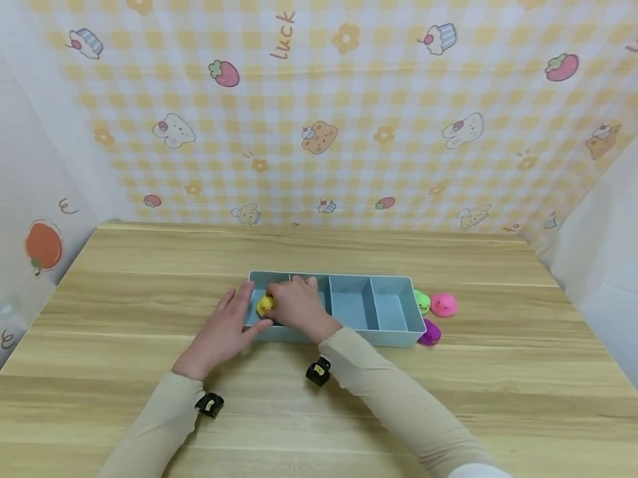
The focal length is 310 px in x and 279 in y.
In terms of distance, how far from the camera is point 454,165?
629 millimetres

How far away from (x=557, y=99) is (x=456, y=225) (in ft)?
1.011

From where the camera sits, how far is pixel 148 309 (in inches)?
20.87

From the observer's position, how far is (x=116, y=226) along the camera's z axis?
2.184 ft

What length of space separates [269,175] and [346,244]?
239 mm

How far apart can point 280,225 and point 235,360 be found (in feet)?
1.145

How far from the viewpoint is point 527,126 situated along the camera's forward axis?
0.578 metres

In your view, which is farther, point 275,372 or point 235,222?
point 235,222

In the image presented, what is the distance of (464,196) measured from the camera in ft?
2.289

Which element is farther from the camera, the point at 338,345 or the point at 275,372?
the point at 275,372

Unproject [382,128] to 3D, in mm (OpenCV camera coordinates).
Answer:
(110, -217, 564)

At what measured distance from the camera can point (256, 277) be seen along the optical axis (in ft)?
1.931

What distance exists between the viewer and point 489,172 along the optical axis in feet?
2.125

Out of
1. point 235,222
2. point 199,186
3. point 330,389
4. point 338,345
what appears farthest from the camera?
point 235,222

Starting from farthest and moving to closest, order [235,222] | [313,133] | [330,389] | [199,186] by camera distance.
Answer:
[235,222] → [199,186] → [313,133] → [330,389]

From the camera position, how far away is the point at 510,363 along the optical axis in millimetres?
551

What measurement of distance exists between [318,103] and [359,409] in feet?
1.747

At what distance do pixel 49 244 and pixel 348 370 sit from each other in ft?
1.989

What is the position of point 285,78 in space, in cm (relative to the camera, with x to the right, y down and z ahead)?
(-5.1, -27.2, 47.1)

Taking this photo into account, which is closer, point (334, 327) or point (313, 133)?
point (334, 327)

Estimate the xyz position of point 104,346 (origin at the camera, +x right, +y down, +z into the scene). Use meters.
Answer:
(-0.357, 0.200, 0.479)

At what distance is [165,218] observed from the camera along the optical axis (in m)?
0.687

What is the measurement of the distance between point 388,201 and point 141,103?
0.509m
